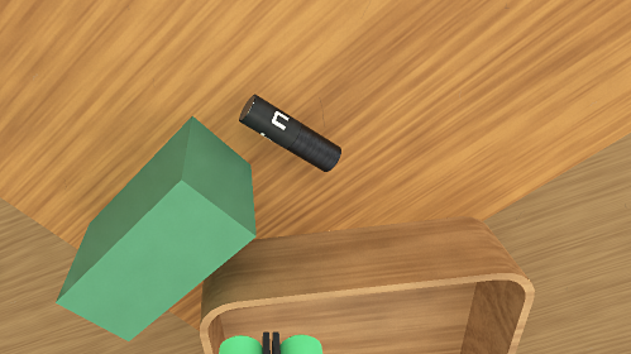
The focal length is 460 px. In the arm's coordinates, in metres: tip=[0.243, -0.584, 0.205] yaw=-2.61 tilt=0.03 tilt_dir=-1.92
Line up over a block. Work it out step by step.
Block: at (162, 233)
Where the gripper would land: (254, 163)
Gap right in the image: about -0.039 m
Gap up in the image: about 0.002 m
Image right, in the arm's axes = (cos(yaw), sin(yaw)) = (cos(-2.61), sin(-2.61)) = (-0.862, -0.507)
Image up, in the arm's axes = (-sin(yaw), cos(yaw)) = (0.507, -0.862)
Move = gap right * image right + gap up * image up = -0.039 * (-0.862, -0.507) + 0.002 * (0.507, -0.862) = (0.035, 0.018) m
Target = tip + move = (0.243, -0.584) + (0.035, 0.018) = (0.278, -0.566) m
Distance to move = sqrt(0.035^2 + 0.018^2) = 0.039 m
Already lined up (within 0.02 m)? 0.039 >= 0.02, so no
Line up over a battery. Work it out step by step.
Battery: at (290, 133)
Where the gripper would land: (254, 163)
Gap right in the image: about 0.016 m
Gap up in the image: about 0.023 m
Image right, in the arm's axes = (cos(yaw), sin(yaw)) = (cos(-2.61), sin(-2.61)) = (-0.862, -0.507)
Image up, in the arm's axes = (-sin(yaw), cos(yaw)) = (0.507, -0.862)
Move = gap right * image right + gap up * image up = 0.016 * (-0.862, -0.507) + 0.023 * (0.507, -0.862) = (-0.002, -0.028) m
Target = tip + move = (0.243, -0.584) + (-0.002, -0.028) = (0.241, -0.612) m
Distance to move = sqrt((-0.002)^2 + (-0.028)^2) = 0.028 m
Already lined up (within 0.02 m)? 0.028 >= 0.02, so no
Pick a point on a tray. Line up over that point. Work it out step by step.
Tray: at (385, 339)
Where the gripper would land: (254, 163)
Gap right in the image: about 0.088 m
Gap up in the image: about -0.136 m
Image right, in the arm's axes = (cos(yaw), sin(yaw)) = (cos(-2.61), sin(-2.61)) = (-0.862, -0.507)
Image up, in the arm's axes = (-sin(yaw), cos(yaw)) = (0.507, -0.862)
Move = gap right * image right + gap up * image up = 0.088 * (-0.862, -0.507) + (-0.136) * (0.507, -0.862) = (-0.145, 0.073) m
Target = tip + move = (0.243, -0.584) + (-0.145, 0.073) = (0.098, -0.511) m
Distance to move = sqrt((-0.145)^2 + 0.073^2) = 0.162 m
Already lined up (within 0.02 m)? 0.162 >= 0.02, so no
